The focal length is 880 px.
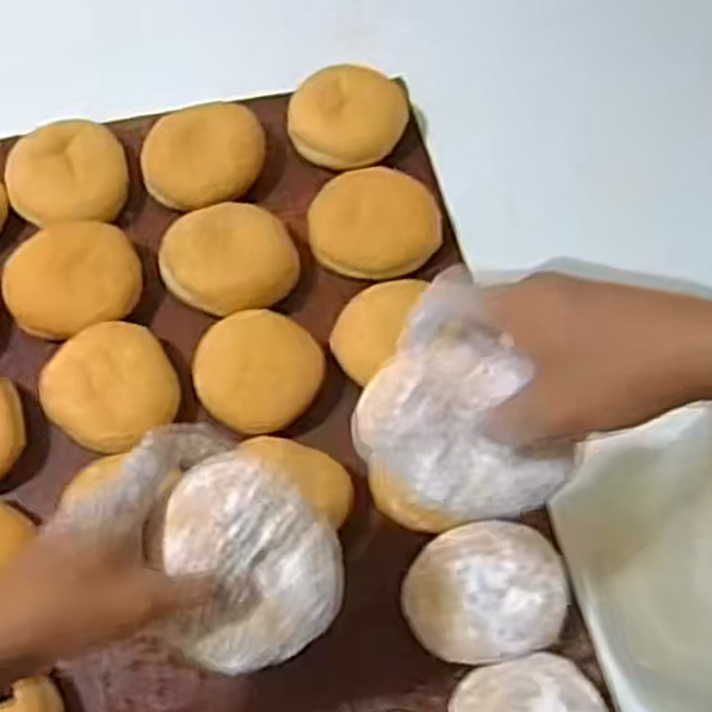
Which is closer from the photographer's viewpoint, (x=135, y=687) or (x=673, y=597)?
(x=673, y=597)

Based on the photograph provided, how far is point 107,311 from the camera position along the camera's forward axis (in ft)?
1.99

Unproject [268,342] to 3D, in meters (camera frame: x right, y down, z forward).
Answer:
(-0.060, -0.009, 0.580)

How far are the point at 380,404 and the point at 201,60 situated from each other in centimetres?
85.5

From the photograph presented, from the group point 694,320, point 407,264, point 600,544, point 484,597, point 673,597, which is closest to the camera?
point 694,320

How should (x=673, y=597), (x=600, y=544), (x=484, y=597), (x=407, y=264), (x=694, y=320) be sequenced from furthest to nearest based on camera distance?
(x=407, y=264), (x=600, y=544), (x=484, y=597), (x=673, y=597), (x=694, y=320)

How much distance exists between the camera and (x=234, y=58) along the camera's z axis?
111.9 centimetres

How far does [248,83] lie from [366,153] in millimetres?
531

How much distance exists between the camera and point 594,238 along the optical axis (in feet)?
4.41

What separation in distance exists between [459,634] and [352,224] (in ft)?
0.97

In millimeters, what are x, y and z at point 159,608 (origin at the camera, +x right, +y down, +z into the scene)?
(-84, 107, 363)

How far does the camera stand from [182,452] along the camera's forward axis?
0.40 metres

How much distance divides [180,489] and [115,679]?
0.716 feet

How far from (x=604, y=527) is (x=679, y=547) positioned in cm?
14.8

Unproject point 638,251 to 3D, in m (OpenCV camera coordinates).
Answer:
(0.398, -0.150, 1.326)

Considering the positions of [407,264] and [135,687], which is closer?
[135,687]

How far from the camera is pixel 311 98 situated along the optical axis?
0.68 m

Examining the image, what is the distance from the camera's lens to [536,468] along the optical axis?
1.268ft

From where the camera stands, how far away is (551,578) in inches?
21.62

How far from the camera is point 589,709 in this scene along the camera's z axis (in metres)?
0.53

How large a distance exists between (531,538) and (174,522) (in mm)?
262

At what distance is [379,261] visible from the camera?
2.154 feet
